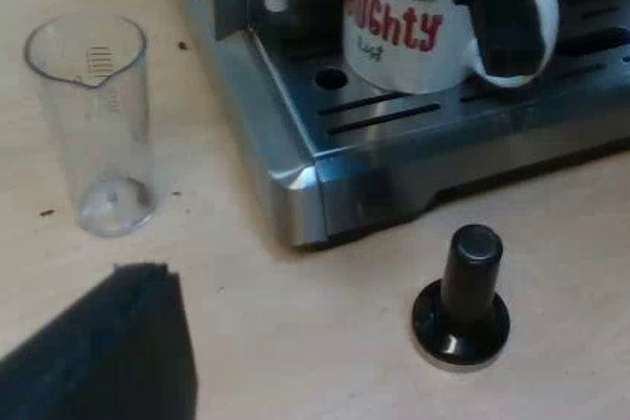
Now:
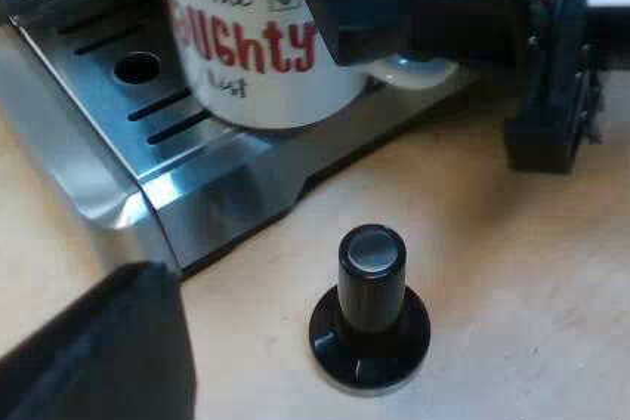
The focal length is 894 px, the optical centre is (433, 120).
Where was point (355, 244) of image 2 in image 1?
[466, 236]
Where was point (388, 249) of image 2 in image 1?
[490, 245]
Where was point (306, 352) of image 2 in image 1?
[408, 326]
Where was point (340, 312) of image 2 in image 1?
[440, 299]
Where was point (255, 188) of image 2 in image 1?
[397, 187]
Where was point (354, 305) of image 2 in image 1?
[453, 287]
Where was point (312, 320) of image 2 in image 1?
[416, 303]
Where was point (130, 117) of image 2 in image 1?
[319, 112]
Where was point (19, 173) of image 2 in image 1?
[223, 143]
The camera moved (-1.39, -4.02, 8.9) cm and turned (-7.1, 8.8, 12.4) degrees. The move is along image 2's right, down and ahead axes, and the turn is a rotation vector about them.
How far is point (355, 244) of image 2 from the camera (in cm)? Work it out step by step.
Match in image 1: (466, 236)
Lens distortion: small
Without the rotation = (466, 236) rotated by (7.1, -8.8, -12.4) degrees = (342, 131)
Parallax in y = 131 − 244 = -113 px
Pixels from centre = 131 − 120 = 11 px
Depth = (focal length × move down − pixels from centre × move ahead) / parallax = (894 × (-4.02) − 11 × 8.9) / (-113) = (-3593.88 − 97.9) / (-113) = -3691.78 / (-113) = 32.7 cm
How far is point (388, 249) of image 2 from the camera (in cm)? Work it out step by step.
Match in image 1: (490, 245)
Lens distortion: small
Without the rotation = (490, 245) rotated by (7.1, -8.8, -12.4) degrees = (367, 134)
Parallax in y = 134 − 249 = -115 px
Pixels from centre = 134 − 120 = 14 px
Depth = (focal length × move down − pixels from centre × move ahead) / parallax = (894 × (-4.02) − 14 × 8.9) / (-115) = (-3593.88 − 124.6) / (-115) = -3718.48 / (-115) = 32.3 cm
